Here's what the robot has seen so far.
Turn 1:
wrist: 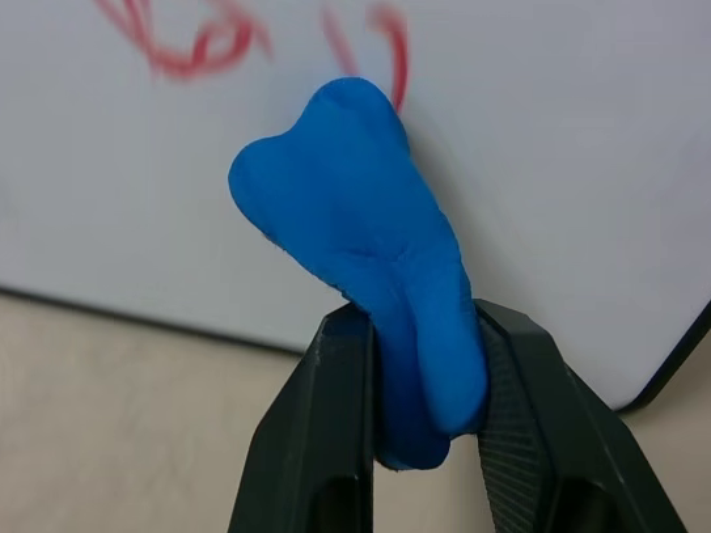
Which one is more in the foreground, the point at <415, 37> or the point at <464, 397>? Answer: The point at <464, 397>
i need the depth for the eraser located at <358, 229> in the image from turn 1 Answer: Roughly 90 mm
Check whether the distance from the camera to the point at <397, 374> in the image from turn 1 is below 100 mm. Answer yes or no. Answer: Yes
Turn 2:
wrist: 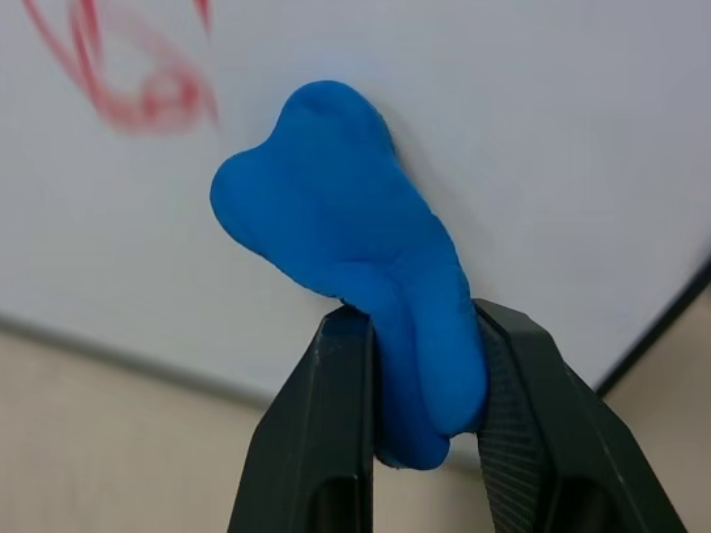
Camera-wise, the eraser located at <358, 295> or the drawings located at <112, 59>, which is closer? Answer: The eraser
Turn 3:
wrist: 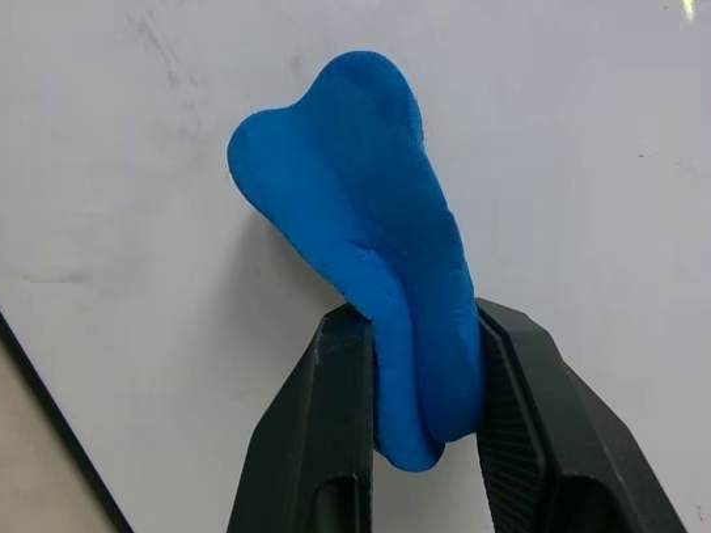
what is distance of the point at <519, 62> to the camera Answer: Roughly 116 mm
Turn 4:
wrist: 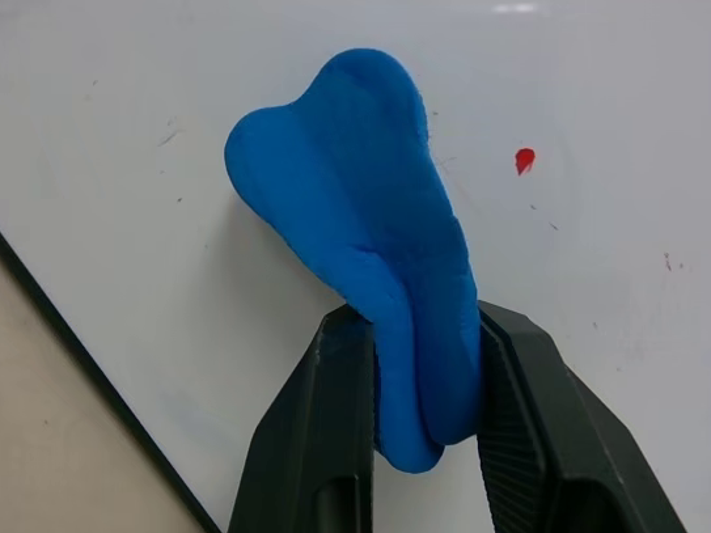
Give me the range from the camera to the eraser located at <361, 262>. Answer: Roughly 92 mm
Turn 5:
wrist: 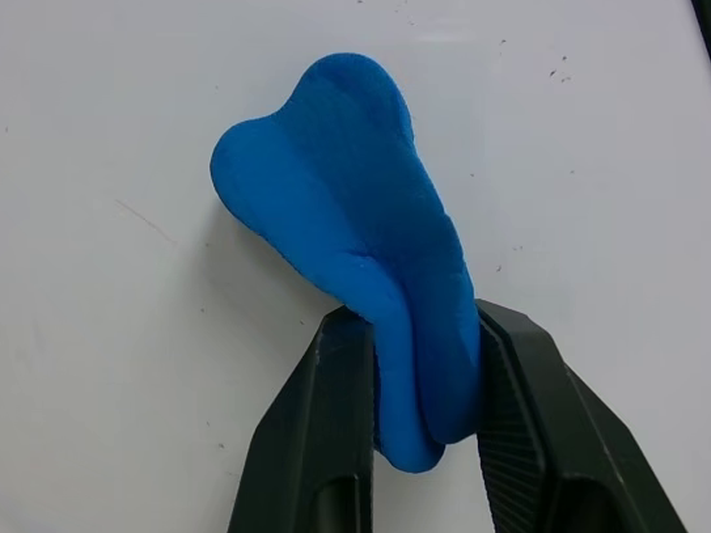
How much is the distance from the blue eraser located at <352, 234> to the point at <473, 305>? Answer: Roughly 25 mm
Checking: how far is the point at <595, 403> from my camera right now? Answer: Roughly 69 mm
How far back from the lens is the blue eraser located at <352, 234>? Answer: Roughly 94 mm
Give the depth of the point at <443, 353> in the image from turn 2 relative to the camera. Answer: Roughly 82 mm
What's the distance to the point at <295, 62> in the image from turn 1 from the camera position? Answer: Roughly 111 mm
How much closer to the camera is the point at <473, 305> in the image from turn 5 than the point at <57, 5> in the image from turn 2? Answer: 27 mm
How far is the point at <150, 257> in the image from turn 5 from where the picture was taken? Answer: Roughly 115 mm
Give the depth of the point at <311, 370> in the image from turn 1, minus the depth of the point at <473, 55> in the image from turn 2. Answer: -30 mm
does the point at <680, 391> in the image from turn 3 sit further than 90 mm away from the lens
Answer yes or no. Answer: Yes
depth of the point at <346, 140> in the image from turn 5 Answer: Roughly 92 mm
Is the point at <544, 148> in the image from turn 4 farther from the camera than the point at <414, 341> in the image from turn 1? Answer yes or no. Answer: Yes
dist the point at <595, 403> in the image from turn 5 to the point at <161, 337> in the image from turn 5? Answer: Roughly 91 mm
